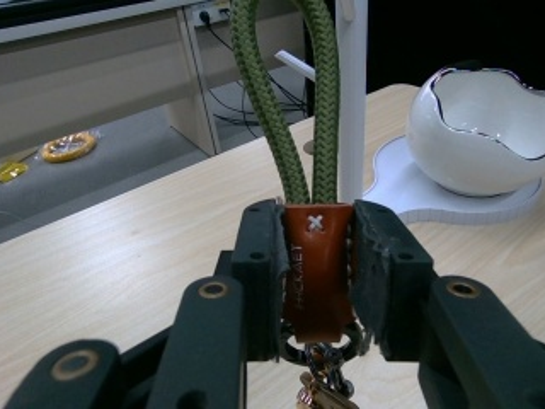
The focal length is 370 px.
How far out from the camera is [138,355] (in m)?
0.069

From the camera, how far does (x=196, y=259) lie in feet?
1.125

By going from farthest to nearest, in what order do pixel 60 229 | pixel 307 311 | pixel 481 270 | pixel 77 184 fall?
pixel 77 184 → pixel 60 229 → pixel 481 270 → pixel 307 311

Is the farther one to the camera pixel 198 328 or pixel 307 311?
pixel 307 311

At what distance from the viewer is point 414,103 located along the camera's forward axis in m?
0.332

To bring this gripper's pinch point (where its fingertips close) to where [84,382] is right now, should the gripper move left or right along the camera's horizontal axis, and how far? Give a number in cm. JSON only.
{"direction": "left", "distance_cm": 4.1}

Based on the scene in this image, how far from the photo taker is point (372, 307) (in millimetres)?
84

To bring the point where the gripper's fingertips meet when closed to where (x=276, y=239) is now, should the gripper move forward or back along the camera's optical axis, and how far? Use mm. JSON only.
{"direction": "back", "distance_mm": 24}

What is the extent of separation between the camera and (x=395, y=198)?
1.156ft

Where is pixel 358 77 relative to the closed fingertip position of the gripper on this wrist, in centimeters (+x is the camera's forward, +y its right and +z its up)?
(14.5, 4.7, 9.7)

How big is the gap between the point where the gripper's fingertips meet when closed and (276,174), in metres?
0.333

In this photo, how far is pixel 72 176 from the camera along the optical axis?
6.828 feet

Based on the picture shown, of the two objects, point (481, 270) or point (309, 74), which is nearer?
point (309, 74)

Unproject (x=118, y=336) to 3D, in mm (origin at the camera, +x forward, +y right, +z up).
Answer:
(285, -117, -101)

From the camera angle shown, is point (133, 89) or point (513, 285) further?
point (133, 89)

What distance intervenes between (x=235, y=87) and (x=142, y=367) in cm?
260.6

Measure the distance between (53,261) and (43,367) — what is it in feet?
1.175

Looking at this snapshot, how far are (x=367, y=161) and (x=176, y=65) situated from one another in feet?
4.887

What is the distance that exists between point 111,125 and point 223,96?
0.821m

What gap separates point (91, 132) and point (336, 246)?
8.768 ft

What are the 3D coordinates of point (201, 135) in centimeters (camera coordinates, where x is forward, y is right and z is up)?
(204.5, -38.6, 37.8)

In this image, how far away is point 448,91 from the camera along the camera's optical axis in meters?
0.340

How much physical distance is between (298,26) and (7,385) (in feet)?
6.302

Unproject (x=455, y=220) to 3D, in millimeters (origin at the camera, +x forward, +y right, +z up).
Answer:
(333, 168, -15)

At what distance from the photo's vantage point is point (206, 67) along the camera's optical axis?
1770 mm

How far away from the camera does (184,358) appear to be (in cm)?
5.5

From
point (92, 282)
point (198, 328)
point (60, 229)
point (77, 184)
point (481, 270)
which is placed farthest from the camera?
point (77, 184)
